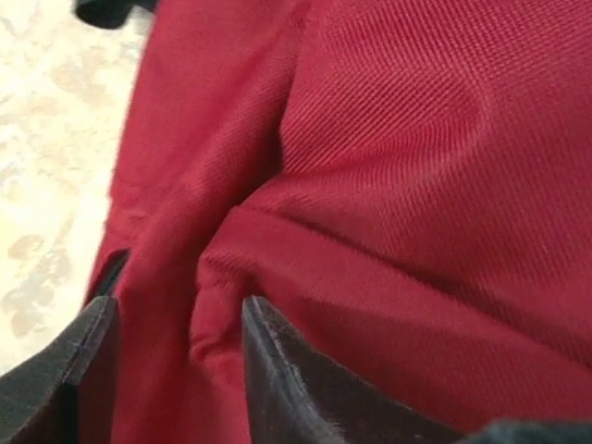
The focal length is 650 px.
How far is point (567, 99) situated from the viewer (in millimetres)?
136

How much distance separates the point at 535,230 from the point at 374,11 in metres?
0.058

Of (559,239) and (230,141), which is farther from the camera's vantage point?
(230,141)

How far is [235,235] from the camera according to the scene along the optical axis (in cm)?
16.2

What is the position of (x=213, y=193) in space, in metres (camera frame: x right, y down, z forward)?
(-0.022, -0.007, 0.169)

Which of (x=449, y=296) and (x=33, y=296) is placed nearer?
(x=449, y=296)

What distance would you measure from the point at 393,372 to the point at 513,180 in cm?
4.7

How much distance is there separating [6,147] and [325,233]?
22.1 centimetres

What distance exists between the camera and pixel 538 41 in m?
0.136

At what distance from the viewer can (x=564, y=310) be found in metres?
0.142

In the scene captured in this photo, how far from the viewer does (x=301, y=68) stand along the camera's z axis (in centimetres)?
16.1

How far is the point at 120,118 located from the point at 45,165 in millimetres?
52

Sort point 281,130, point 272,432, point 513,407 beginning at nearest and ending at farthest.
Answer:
point 272,432, point 513,407, point 281,130

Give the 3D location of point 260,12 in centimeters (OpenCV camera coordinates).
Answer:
(-1.1, -5.9, 18.5)

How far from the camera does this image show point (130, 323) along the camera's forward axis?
16.7 centimetres

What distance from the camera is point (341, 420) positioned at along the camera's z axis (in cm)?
8.0

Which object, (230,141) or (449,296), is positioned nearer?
(449,296)

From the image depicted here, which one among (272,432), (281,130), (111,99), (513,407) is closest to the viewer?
(272,432)

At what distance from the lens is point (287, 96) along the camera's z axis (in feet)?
0.560

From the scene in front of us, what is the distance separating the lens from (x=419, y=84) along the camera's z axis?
0.472 feet

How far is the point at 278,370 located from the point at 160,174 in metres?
0.107

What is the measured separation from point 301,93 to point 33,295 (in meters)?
0.207

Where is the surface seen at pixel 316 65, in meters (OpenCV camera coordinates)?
(0.004, -0.037, 0.156)
